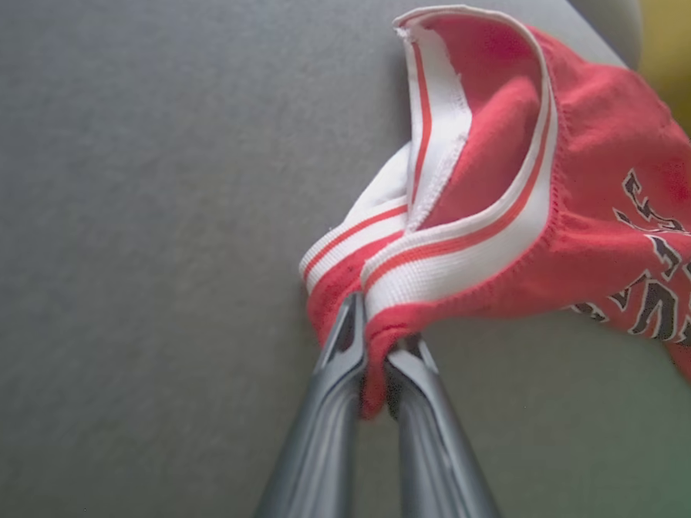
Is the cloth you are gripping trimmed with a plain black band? No, the band on the cloth is white with a red stripe.
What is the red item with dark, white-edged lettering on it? It is a piece of fabric that looks like a garment.
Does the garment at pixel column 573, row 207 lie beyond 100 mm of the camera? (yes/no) Yes.
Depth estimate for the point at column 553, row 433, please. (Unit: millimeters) 188 mm.
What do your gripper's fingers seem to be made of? Grey metal or plastic
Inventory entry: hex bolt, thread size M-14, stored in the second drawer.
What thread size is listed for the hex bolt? The hex bolt's listed thread size is M-14.
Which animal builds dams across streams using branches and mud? A beaver
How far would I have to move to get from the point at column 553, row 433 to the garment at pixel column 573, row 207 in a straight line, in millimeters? 116 mm.
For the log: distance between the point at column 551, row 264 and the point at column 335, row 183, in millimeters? 88 mm.
